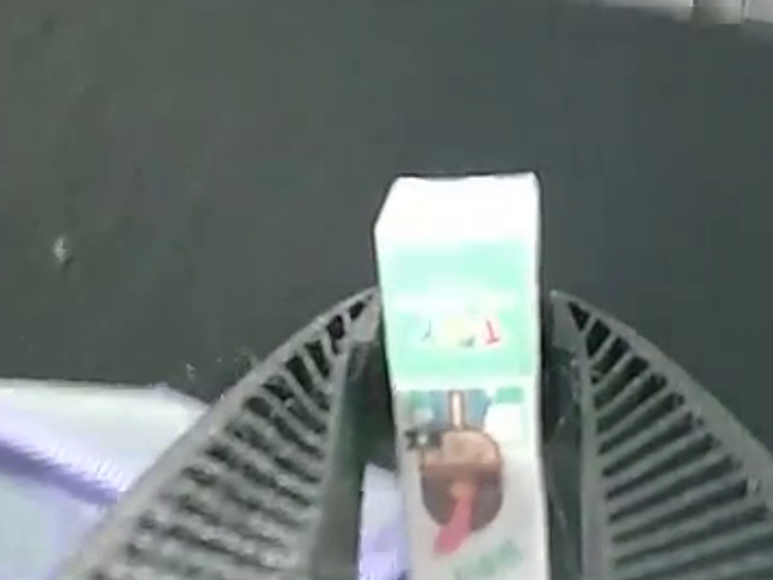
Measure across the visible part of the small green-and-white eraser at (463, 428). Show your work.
Physical size ~ 1.8 cm
Opposite edges: (397, 430), (537, 427)
Apparent size = sqrt((537 - 397)**2 + (430 - 427)**2) = 140 px
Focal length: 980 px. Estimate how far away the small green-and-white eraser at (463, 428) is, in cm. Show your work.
Distance from the camera = focal length * physical size / apparent size = 980 * 1.8 / 140 = 12.6 cm
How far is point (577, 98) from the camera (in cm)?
43.7
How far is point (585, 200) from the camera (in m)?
0.411
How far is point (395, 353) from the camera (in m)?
0.120
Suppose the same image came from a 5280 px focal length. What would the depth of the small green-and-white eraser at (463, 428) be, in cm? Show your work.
Distance from the camera = focal length * physical size / apparent size = 5280 * 1.8 / 140 = 67.9 cm
